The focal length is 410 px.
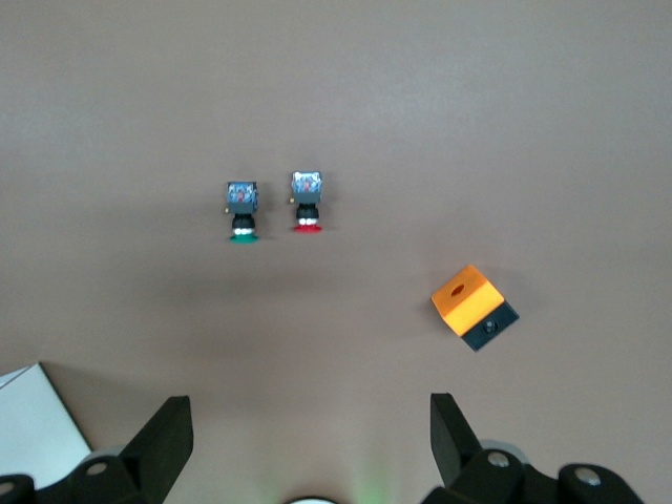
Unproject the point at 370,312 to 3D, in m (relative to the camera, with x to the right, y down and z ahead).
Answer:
(0.045, 0.083, 0.578)

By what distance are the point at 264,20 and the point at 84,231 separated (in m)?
0.365

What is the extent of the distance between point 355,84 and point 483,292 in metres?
0.296

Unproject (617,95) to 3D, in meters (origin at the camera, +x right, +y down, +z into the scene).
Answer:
(0.344, -0.195, 0.494)

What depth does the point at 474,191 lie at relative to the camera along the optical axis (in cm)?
52.9

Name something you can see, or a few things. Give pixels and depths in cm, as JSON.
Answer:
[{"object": "green twin", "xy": [243, 210], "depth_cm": 51.4}, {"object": "orange cube", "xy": [473, 307], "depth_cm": 49.1}, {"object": "red button", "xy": [307, 201], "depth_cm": 50.9}]

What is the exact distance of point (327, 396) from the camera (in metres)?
0.617

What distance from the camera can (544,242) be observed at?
1.792 ft

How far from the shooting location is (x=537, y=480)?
0.340 feet

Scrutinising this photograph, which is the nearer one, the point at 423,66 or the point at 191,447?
the point at 191,447

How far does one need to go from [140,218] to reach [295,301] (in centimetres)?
23.8

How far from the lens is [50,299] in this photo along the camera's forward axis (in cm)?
57.8

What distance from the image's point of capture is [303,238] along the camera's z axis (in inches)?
21.66

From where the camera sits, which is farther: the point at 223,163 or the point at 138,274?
the point at 138,274

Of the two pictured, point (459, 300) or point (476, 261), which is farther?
point (476, 261)

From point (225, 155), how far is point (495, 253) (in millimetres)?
381

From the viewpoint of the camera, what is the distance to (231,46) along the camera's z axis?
0.486 meters

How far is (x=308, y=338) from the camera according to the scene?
59.0 centimetres
